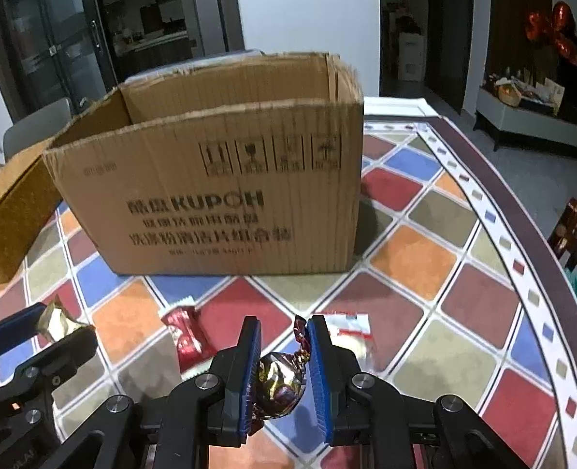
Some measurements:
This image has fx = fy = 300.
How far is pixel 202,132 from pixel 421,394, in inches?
8.6 inches.
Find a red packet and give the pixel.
187,337
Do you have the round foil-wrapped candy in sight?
Yes.
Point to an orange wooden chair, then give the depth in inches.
Not in the image.
